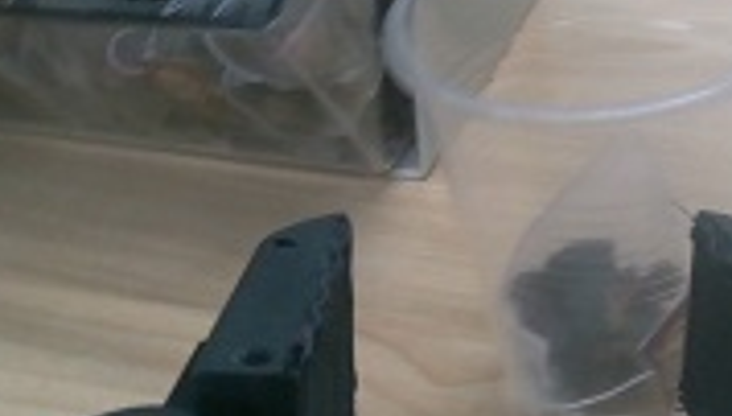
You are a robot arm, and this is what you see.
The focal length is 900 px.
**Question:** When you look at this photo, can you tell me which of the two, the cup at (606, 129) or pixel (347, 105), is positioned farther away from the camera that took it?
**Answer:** Pixel (347, 105), by depth.

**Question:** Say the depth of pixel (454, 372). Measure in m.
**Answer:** Looks like 0.214 m.

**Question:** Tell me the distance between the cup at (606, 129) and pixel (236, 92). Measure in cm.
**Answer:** I'd say 14.9 cm.

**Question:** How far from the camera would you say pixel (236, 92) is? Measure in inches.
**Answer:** Its depth is about 10.1 in.

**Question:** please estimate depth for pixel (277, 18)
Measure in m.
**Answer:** Roughly 0.208 m from the viewpoint.

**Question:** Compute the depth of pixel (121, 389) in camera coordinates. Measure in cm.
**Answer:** The depth is 23.4 cm.

